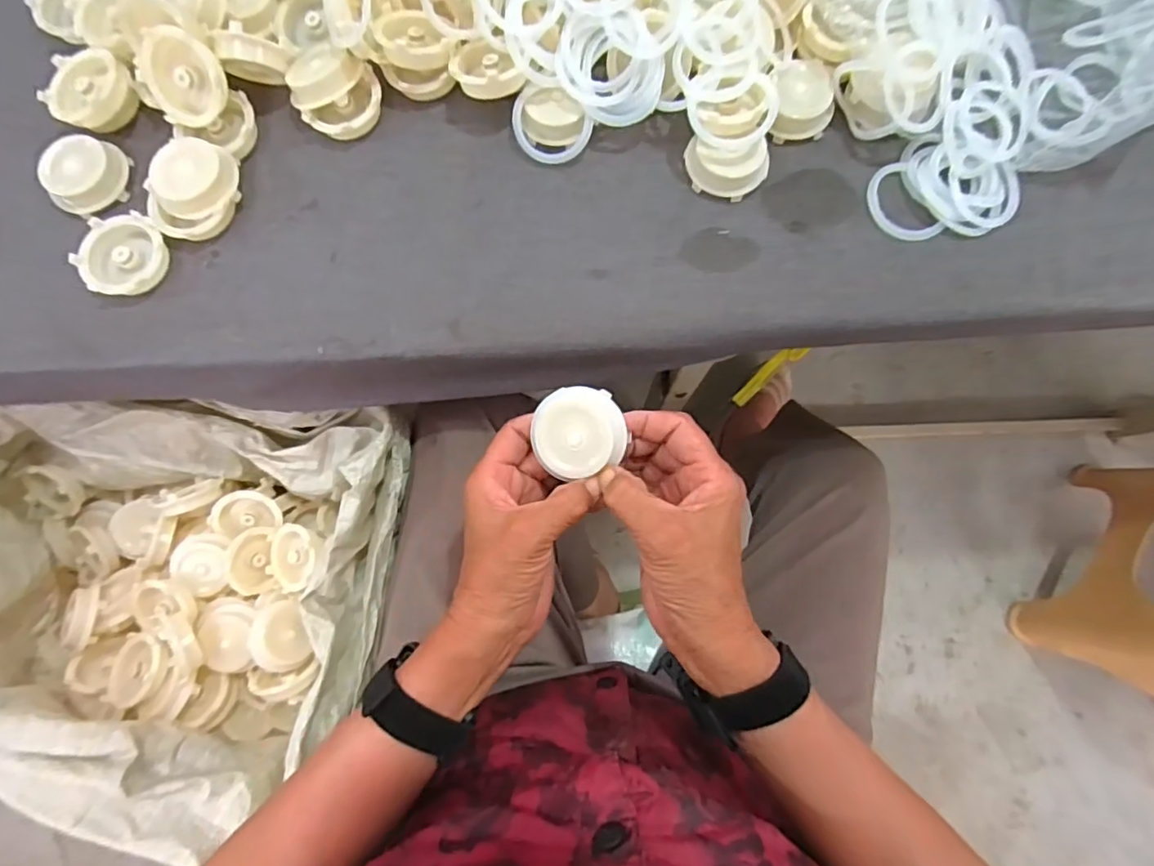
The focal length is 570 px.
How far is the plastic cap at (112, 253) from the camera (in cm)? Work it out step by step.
Edges: (68, 255), (170, 255)
True span ≈ 7.2 cm
Apparent span = 170 − 68 = 102 px
Distance from the camera = focal length × true span / apparent span = 570 × 7.2 / 102 = 40.2 cm
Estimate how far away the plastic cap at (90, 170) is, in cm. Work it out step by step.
Edges: (37, 174), (129, 174)
True span ≈ 6.7 cm
Apparent span = 129 − 37 = 92 px
Distance from the camera = focal length × true span / apparent span = 570 × 6.7 / 92 = 41.5 cm
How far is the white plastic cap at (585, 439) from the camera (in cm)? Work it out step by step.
Edges: (529, 434), (629, 434)
True span ≈ 6.0 cm
Apparent span = 629 − 529 = 100 px
Distance from the camera = focal length × true span / apparent span = 570 × 6.0 / 100 = 34.2 cm
